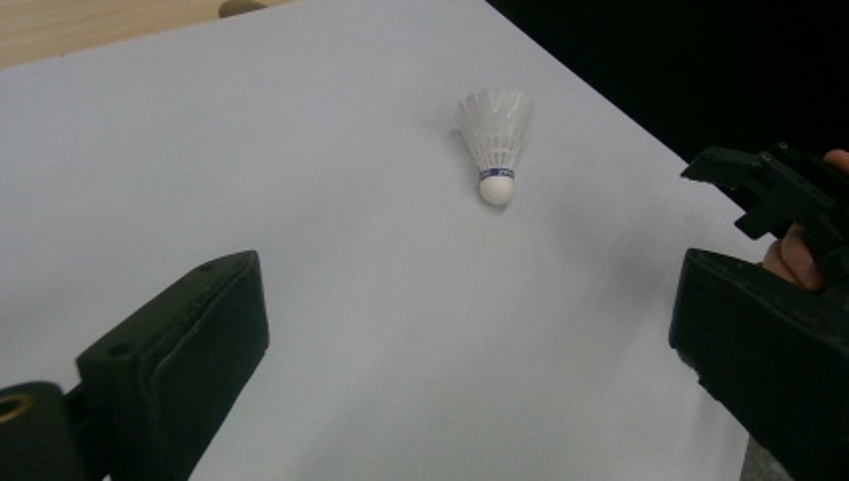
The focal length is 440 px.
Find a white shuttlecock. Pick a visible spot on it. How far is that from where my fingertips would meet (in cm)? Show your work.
Where the fingertips would meet: at (462, 269), depth ≈ 11.4 cm
White shuttlecock: at (493, 113), depth ≈ 32.1 cm
Forward = object depth - fingertip depth = 32.1 - 11.4 = 20.7 cm
Right of the fingertips ≈ 4.1 cm
Down from the fingertips ≈ -10.2 cm
Distance = sqrt(forward^2 + right^2 + down^2) = sqrt(20.7^2 + 4.1^2 + (-10.2)^2) = 23.4 cm
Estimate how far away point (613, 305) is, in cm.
32.5
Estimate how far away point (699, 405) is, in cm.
30.3
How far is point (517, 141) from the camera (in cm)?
33.0
